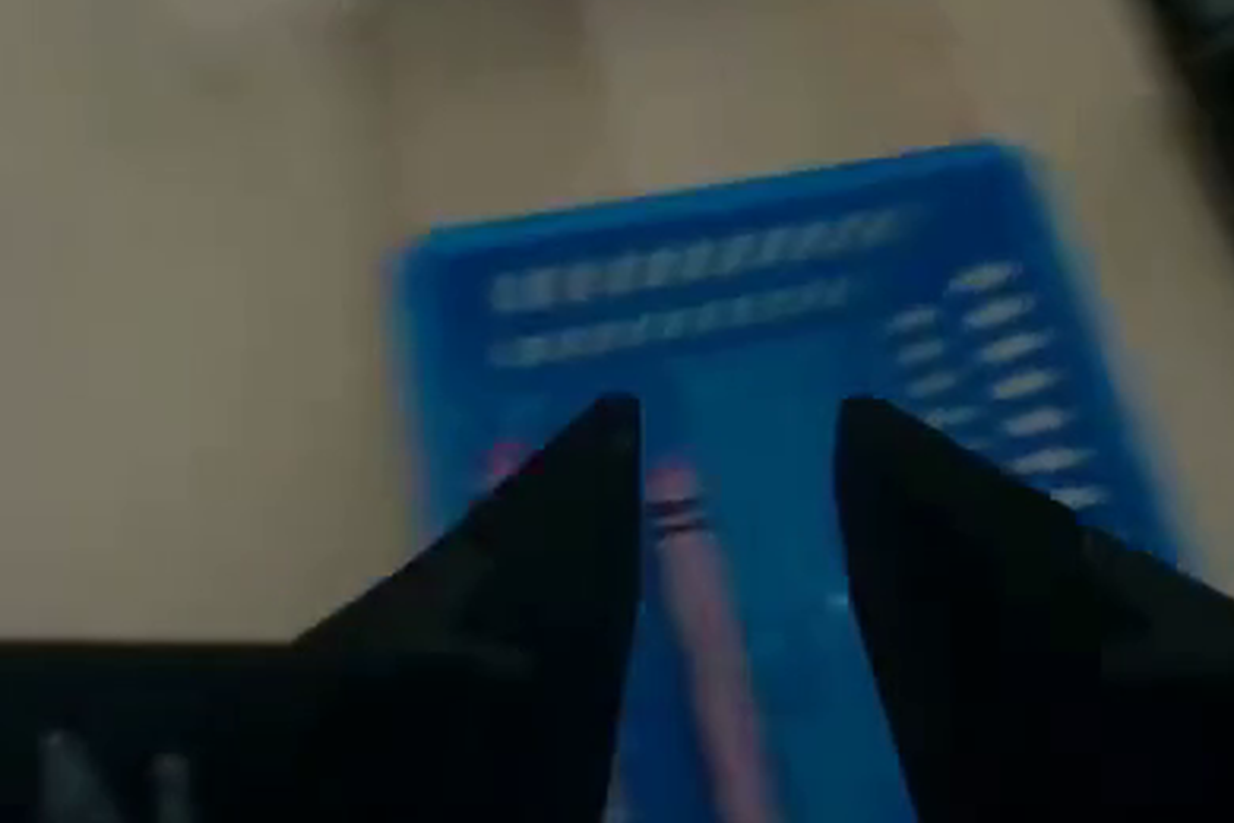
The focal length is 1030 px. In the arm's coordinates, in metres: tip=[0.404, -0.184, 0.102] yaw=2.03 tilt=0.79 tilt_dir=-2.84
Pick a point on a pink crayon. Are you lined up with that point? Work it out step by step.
Pink crayon: pixel (691, 558)
Going straight down, the gripper lands at: (625, 579)
Error right in the image ≈ 0.011 m
Error up in the image ≈ 0.002 m
Image right, in the arm's axes = (cos(yaw), sin(yaw)) = (cos(2.03), sin(2.03)) = (-0.443, 0.896)
Image up, in the arm's axes = (-sin(yaw), cos(yaw)) = (-0.896, -0.443)
Move = error right × image right + error up × image up = 0.011 × (-0.443, 0.896) + 0.002 × (-0.896, -0.443) = (-0.007, 0.009) m
Target = tip + move = (0.404, -0.184) + (-0.007, 0.009) = (0.397, -0.175) m
Distance to move = √((-0.007)² + 0.009²) = 0.011 m
Lined up (within 0.02 m)? 0.011 < 0.02, so yes
